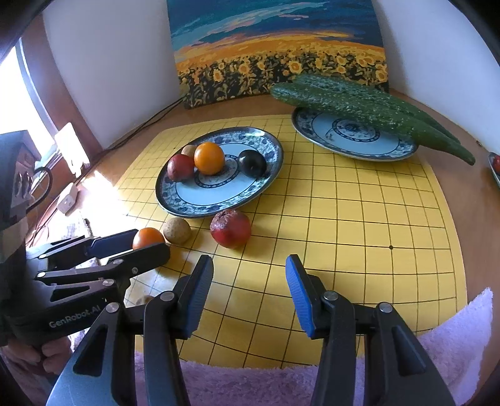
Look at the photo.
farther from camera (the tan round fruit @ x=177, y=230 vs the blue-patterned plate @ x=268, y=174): the blue-patterned plate
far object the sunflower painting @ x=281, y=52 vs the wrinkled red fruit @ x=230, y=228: the sunflower painting
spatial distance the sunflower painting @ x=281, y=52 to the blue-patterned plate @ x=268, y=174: 12.7 inches
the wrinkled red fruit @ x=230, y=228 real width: 1.2 inches
